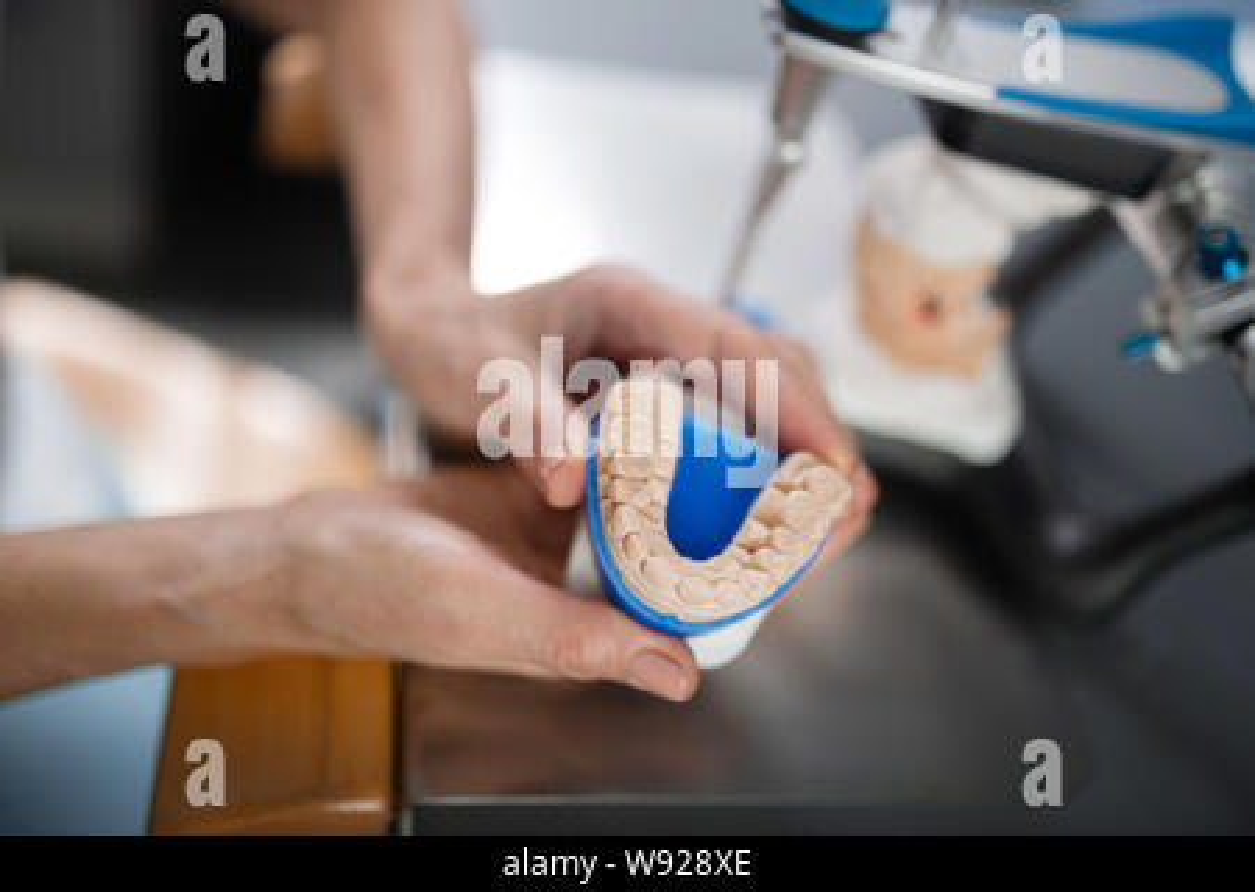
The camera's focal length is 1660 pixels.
Measured point to point, pixel (1094, 51) and the dental cast model seen at (698, 517) are 7.0 in apart.
Comparing pixel (110, 344) with the dental cast model seen at (698, 517), the nearer to the camera is the dental cast model seen at (698, 517).
From the lens, pixel (1130, 609) is about 21.3 in away.
The 3D distance between pixel (1130, 609) and pixel (1161, 216) comes to 5.2 in.
